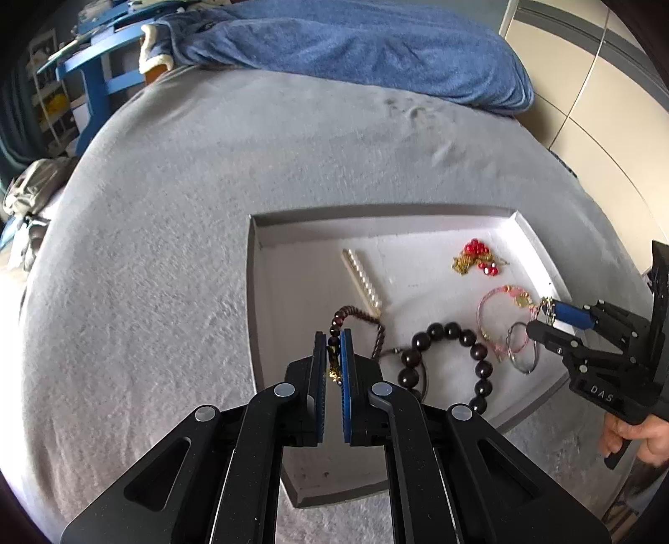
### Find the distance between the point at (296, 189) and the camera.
255 mm

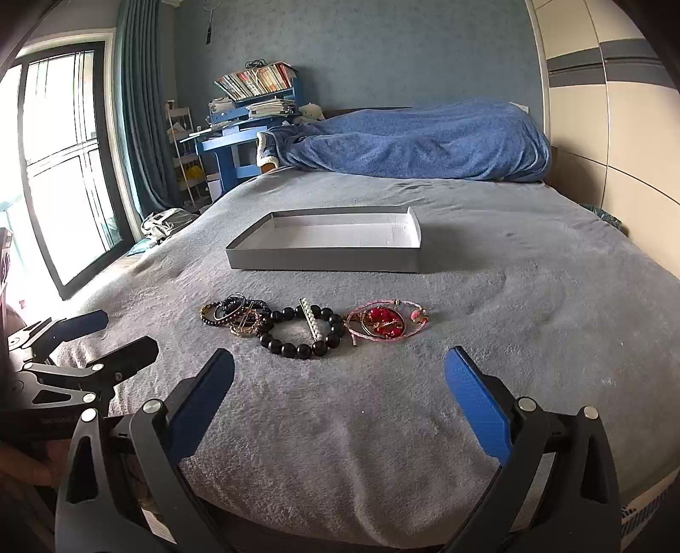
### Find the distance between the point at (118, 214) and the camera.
1525 mm

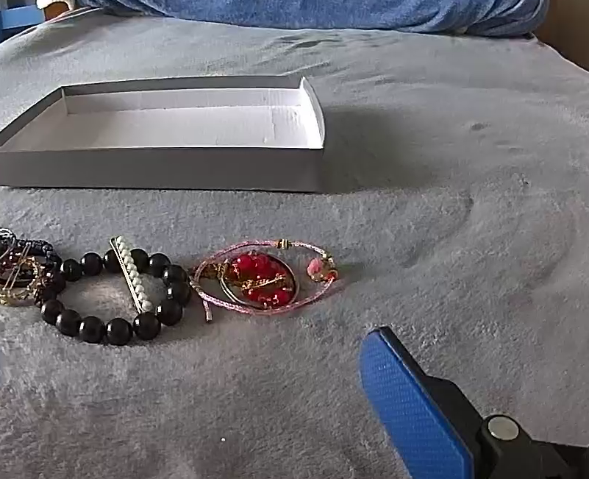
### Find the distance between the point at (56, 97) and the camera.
451 mm

